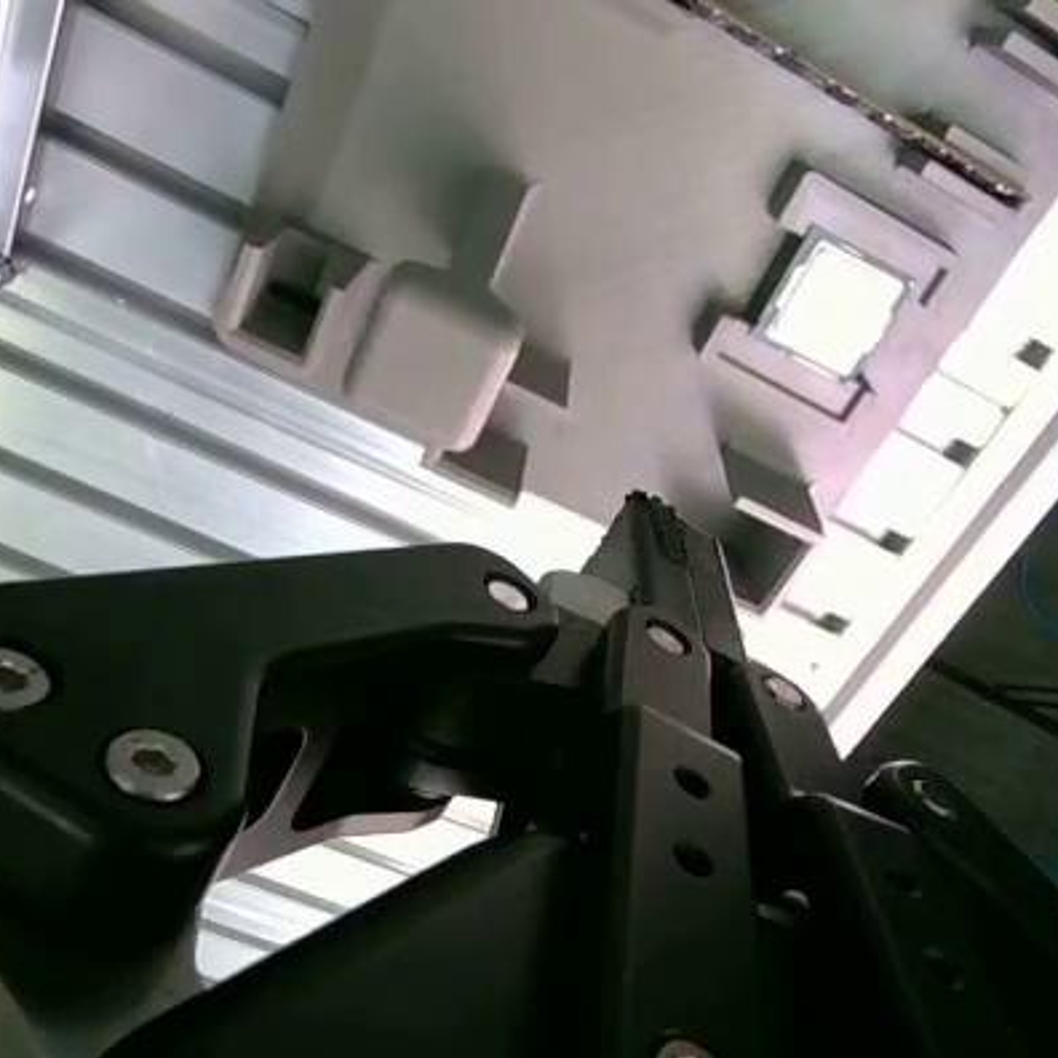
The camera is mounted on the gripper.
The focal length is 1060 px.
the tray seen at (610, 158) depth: 32 cm
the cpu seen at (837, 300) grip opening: 4 cm
